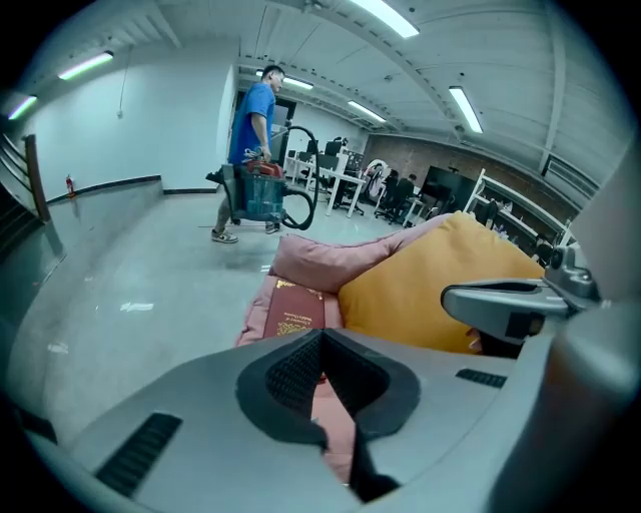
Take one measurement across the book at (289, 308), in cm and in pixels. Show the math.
Actual size ≈ 16.7 cm
Edges: (269, 308), (324, 308)
Size in pixels = 324 - 269 = 55 px
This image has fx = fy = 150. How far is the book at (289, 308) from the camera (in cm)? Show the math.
Depth = focal length · actual size / size in pixels = 150 · 16.7 / 55 = 45.5 cm
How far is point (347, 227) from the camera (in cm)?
249.7
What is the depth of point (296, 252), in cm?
51.3
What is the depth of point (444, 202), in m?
2.786
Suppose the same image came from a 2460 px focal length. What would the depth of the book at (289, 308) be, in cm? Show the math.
Depth = focal length · actual size / size in pixels = 2460 · 16.7 / 55 = 746.9 cm
